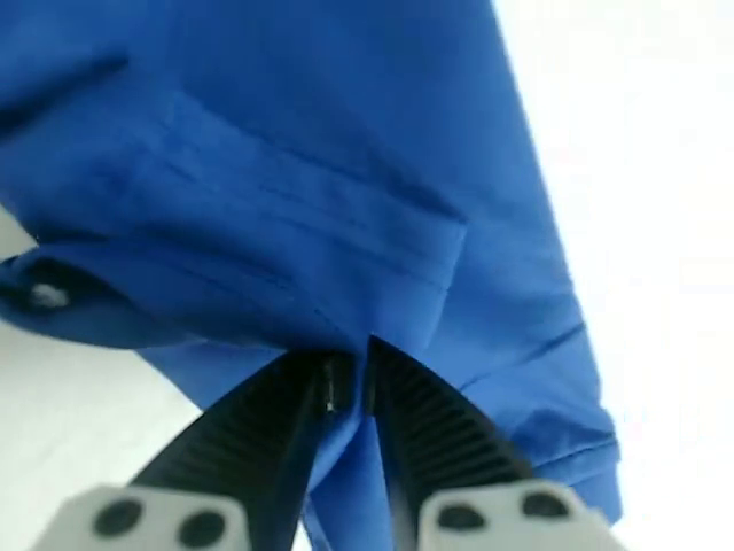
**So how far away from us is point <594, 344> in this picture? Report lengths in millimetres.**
About 173 millimetres.

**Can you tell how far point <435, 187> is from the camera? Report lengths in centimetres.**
About 14.2 centimetres.

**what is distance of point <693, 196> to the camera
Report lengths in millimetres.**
About 173 millimetres.

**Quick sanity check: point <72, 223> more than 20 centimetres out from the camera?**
No.

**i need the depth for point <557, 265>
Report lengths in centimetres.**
About 16.0 centimetres.

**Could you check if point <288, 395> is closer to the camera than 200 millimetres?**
Yes.

